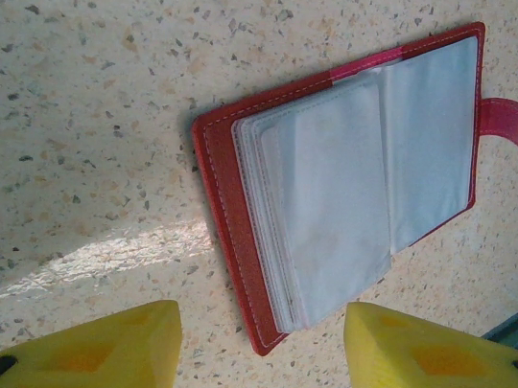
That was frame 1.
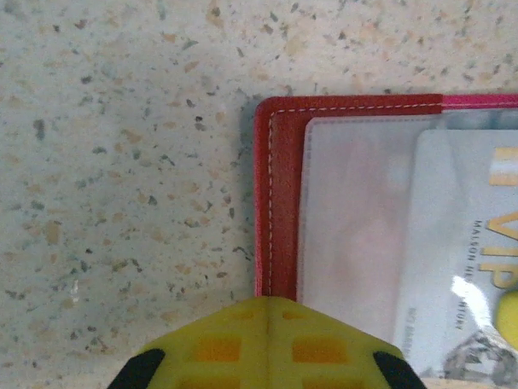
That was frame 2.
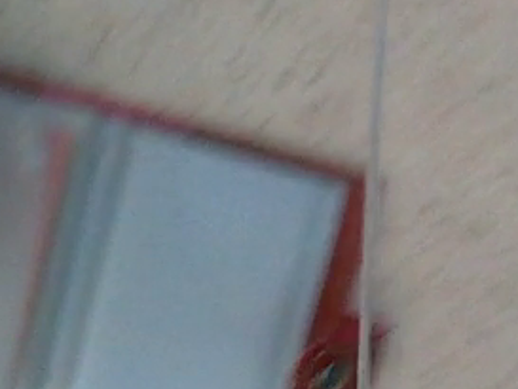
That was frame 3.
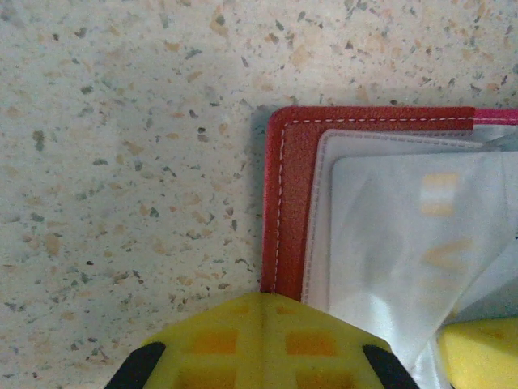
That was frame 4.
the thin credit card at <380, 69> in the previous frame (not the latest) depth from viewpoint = 22 cm
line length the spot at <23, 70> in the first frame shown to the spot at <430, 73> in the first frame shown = 15 cm
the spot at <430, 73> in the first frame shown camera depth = 16 cm
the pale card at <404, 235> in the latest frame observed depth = 9 cm
